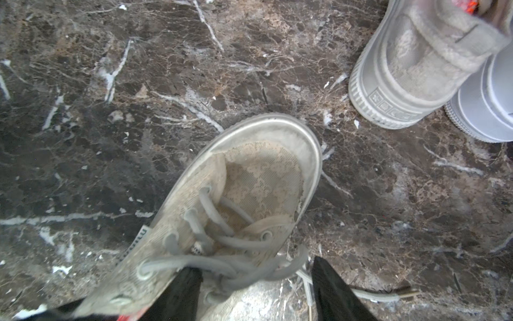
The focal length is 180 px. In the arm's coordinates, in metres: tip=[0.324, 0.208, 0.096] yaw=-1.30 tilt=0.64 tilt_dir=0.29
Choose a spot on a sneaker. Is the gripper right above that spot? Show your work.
Sneaker: at (431, 44)
Where the gripper would land: (254, 267)
Error right in the image ~ 0.118 m
Error up in the image ~ 0.128 m
Image right, in the arm's axes = (cos(yaw), sin(yaw)) = (cos(-1.30), sin(-1.30)) = (0.267, -0.964)
Image up, in the arm's axes = (-sin(yaw), cos(yaw)) = (0.964, 0.267)
Move = error right * image right + error up * image up = 0.118 * (0.267, -0.964) + 0.128 * (0.964, 0.267) = (0.155, -0.080) m
Goal = tip + move = (0.324, 0.208) + (0.155, -0.080) = (0.479, 0.128) m
Distance to move = sqrt(0.155**2 + (-0.080)**2) = 0.174 m
Lined up (within 0.02 m)? 0.174 >= 0.02, so no
